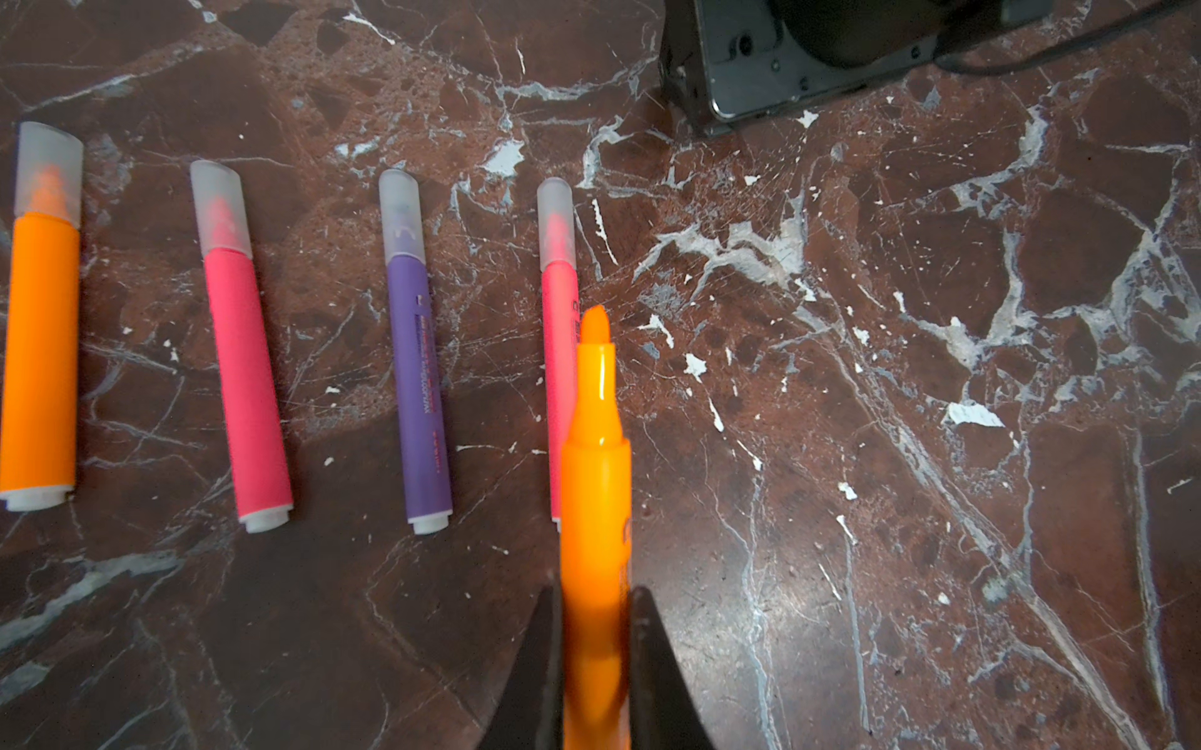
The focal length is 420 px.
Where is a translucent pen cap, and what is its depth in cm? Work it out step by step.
Position in the image: (219, 201)
Edge pixels: (213, 162), (226, 248)
Span in pixels = √((226 − 213)² + (248 − 162)²) = 87 px
Actual span ≈ 3.6 cm
Distance = focal length × actual span / span in pixels = 420 × 3.6 / 87 = 17.4 cm
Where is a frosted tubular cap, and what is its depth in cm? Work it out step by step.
Position in the image: (398, 185)
Edge pixels: (396, 169), (405, 255)
Span in pixels = √((405 − 396)² + (255 − 169)²) = 86 px
Actual span ≈ 3.6 cm
Distance = focal length × actual span / span in pixels = 420 × 3.6 / 86 = 17.6 cm
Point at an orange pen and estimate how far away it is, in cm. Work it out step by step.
Position in the image: (594, 542)
Edge pixels: (562, 528), (630, 528)
Span in pixels = 630 − 562 = 68 px
Actual span ≈ 1.2 cm
Distance = focal length × actual span / span in pixels = 420 × 1.2 / 68 = 7.4 cm
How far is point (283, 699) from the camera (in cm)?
14.3
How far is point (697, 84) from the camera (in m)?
0.127
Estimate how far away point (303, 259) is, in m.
0.175
